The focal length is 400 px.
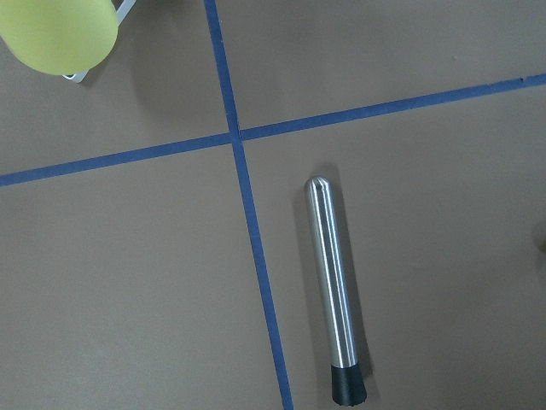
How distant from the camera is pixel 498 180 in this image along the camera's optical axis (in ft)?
1.200

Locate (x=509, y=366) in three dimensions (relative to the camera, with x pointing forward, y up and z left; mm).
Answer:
(383, -154, -229)

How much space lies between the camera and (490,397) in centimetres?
38.6

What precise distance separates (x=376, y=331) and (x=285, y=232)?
129mm

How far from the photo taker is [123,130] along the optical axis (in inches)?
14.00

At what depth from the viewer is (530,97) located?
359 mm

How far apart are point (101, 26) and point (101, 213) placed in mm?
167

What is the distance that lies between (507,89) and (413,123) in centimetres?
9.0

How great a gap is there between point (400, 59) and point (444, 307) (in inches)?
9.16

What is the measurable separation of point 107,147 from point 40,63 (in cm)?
10.5

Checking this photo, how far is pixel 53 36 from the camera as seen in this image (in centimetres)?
24.1

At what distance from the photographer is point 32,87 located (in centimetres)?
35.1

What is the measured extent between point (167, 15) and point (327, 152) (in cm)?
18.4

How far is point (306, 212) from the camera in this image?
366 mm

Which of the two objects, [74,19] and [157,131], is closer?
[74,19]

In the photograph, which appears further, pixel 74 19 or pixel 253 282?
pixel 253 282

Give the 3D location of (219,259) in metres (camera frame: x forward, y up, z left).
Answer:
(0.368, -0.048, 0.050)

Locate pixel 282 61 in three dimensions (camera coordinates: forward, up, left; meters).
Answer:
(0.352, 0.130, -0.008)

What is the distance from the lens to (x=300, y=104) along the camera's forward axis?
35.6 cm

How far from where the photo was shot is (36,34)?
23.7cm
